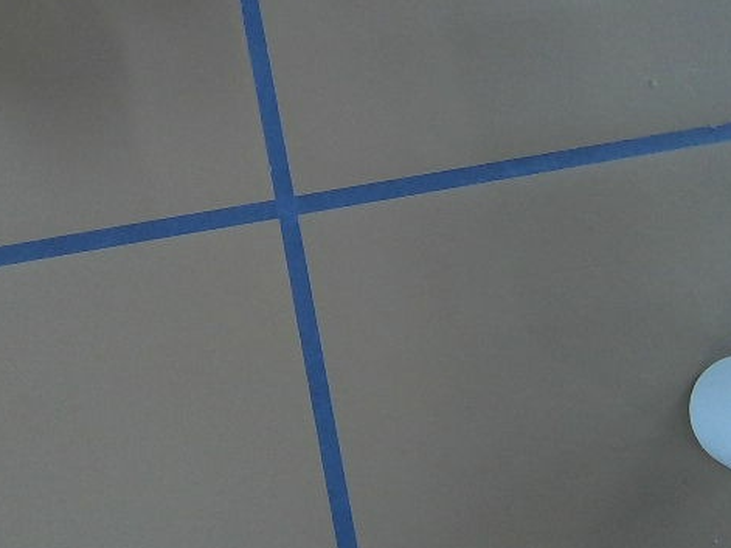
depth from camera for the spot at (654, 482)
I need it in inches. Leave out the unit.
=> 14.9
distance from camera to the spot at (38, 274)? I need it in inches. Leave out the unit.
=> 13.9
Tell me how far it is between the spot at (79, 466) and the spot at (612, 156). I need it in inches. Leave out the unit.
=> 12.4
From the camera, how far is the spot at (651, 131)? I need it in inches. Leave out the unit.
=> 15.5
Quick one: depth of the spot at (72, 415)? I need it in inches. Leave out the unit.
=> 13.8
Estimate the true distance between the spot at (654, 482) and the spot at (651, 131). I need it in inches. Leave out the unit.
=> 7.2
